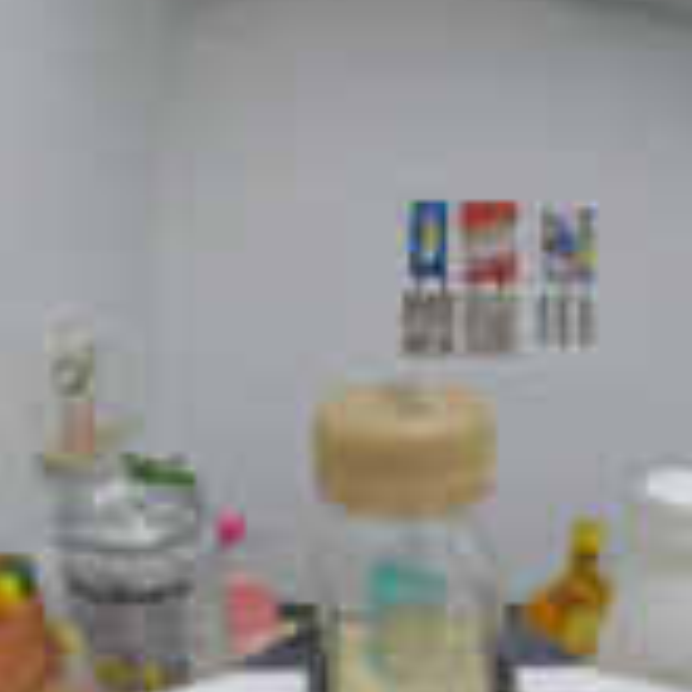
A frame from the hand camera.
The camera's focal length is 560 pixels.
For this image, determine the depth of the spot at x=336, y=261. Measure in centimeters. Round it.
197 cm
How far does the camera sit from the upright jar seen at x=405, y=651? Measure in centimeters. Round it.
9 cm
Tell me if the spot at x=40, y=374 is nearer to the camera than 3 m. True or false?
True
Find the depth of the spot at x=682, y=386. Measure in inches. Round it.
74 in
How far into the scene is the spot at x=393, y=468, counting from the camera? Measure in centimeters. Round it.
9 cm
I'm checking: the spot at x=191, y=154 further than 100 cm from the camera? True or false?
True
